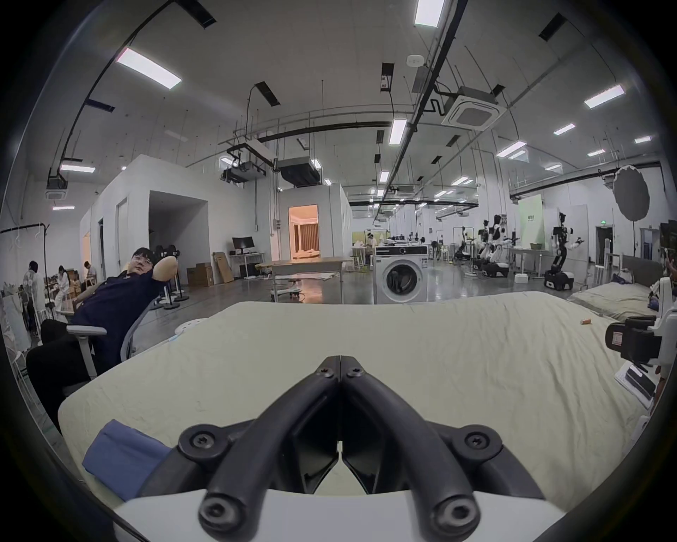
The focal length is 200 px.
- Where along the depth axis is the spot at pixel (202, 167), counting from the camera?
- It's 650.3 centimetres away.
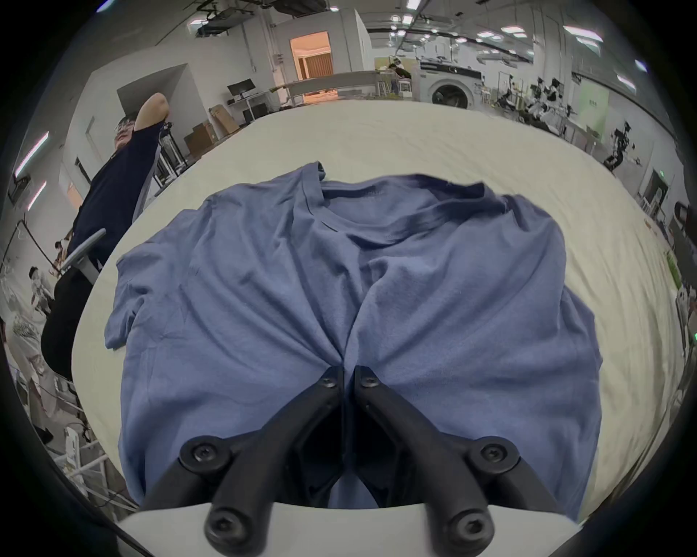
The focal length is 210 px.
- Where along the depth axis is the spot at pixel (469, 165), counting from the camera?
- It's 27.1 centimetres away.
